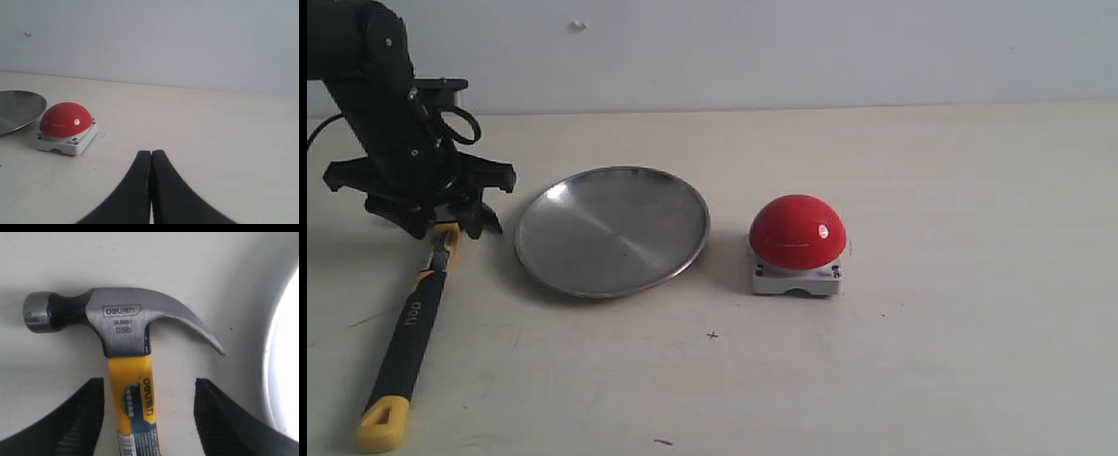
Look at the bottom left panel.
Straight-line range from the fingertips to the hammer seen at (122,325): 39 mm.
